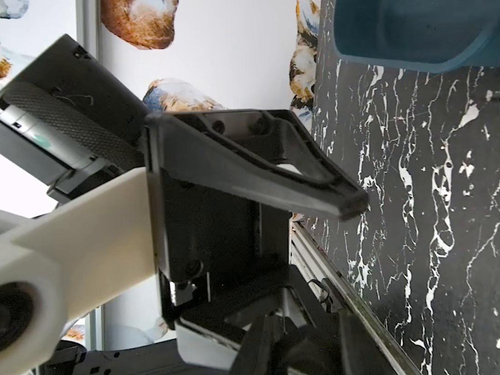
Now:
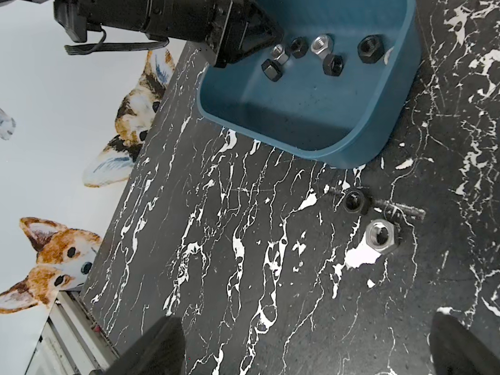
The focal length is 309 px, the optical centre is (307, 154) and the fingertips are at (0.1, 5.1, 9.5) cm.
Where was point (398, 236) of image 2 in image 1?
out of view
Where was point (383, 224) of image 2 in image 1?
out of view
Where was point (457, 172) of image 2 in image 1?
out of view
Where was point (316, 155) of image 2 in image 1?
[455, 63]
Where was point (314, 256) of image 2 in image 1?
[486, 176]
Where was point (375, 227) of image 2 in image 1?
out of view
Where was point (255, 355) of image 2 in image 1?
[440, 277]
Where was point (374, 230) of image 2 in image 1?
out of view
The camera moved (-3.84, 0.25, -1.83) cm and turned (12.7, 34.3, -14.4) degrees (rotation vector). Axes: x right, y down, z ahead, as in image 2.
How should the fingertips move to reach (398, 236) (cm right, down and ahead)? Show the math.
Match in image 1: out of view, so can't triangulate
Estimated depth ≈ 24.6 cm
Right of the camera ≈ 7.2 cm
Down from the camera ≈ 6.1 cm
From the fingertips = (right, down, depth) - fingertips = (7.2, 6.1, 24.6) - (0.1, 5.1, 9.5) = (7.1, 1.0, 15.1) cm
Between the fingers? no
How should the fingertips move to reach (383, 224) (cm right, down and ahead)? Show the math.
Match in image 1: out of view, so can't triangulate
Estimated depth ≈ 24.6 cm
Right of the camera ≈ 6.0 cm
Down from the camera ≈ 5.2 cm
From the fingertips = (right, down, depth) - fingertips = (6.0, 5.2, 24.6) - (0.1, 5.1, 9.5) = (5.9, 0.1, 15.1) cm
Between the fingers? no
